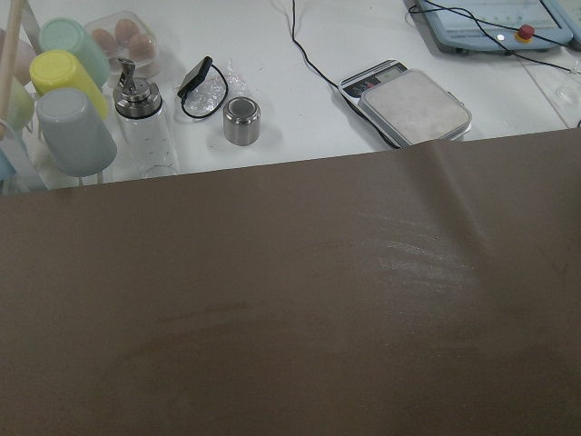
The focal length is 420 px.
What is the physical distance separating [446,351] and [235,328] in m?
0.21

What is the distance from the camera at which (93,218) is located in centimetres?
45.9

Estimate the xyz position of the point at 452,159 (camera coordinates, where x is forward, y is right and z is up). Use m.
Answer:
(0.551, 0.211, 0.080)

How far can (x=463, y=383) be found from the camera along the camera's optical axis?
40.9 centimetres

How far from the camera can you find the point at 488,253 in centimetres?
48.6

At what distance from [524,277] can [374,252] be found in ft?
0.56

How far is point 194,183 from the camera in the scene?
0.50 meters

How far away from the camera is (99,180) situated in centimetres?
55.8

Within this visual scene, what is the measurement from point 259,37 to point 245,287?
22.04 inches

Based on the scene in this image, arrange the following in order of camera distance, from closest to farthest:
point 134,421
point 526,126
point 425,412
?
1. point 134,421
2. point 425,412
3. point 526,126

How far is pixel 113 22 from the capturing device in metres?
0.69

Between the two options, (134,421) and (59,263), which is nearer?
(134,421)

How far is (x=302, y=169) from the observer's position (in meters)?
0.52

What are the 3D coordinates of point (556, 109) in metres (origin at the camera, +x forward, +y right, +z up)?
(0.785, 0.497, 0.207)

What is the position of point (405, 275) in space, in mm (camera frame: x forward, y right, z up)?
(462, 125, -60)

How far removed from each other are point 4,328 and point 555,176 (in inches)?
25.95

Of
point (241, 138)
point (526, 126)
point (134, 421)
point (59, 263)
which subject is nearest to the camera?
point (134, 421)

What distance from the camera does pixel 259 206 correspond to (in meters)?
0.49

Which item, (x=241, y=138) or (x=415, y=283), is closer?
(x=415, y=283)

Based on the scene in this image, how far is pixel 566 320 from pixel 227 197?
0.40 meters

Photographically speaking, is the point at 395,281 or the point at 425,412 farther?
the point at 395,281

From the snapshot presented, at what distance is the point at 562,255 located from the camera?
0.50m

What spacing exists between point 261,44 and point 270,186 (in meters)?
0.41
